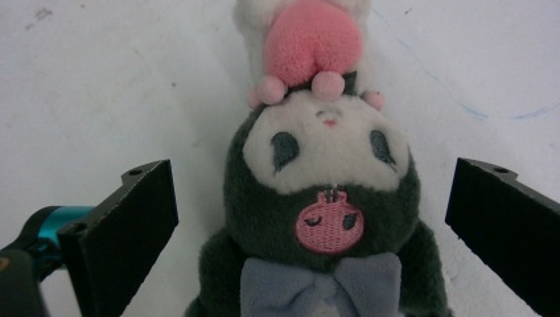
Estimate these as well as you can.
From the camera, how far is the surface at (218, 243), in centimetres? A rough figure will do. 10 cm.
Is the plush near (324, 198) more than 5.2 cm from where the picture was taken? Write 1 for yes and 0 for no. 1
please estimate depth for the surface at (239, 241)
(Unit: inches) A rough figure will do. 4 in.
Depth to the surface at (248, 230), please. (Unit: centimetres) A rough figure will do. 8 cm.
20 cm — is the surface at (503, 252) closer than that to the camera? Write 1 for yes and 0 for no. 1
